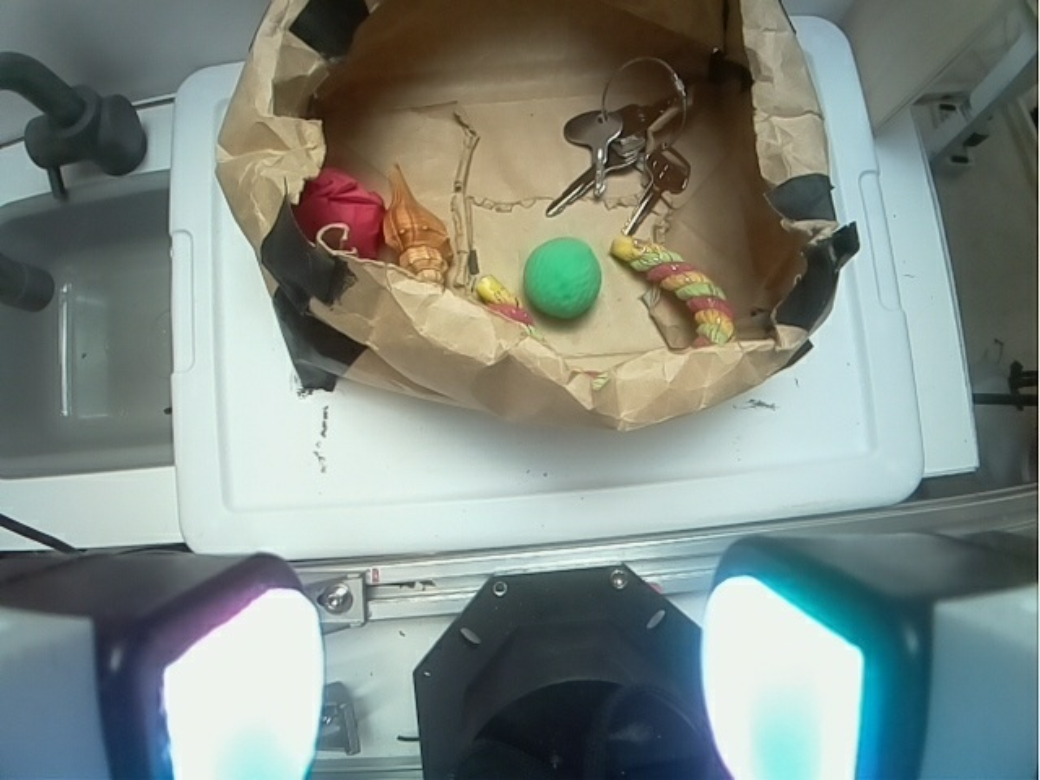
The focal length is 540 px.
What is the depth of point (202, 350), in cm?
30.2
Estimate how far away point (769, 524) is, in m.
0.30
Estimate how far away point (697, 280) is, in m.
0.28
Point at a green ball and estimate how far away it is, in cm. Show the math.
Position in the image: (561, 272)
Opposite edges: (562, 238), (562, 317)
Size in the image = 317 - 238 = 79 px
Real size ≈ 4.2 cm
Distance from the camera = focal length * real size / size in the image = 540 * 4.2 / 79 = 28.7 cm
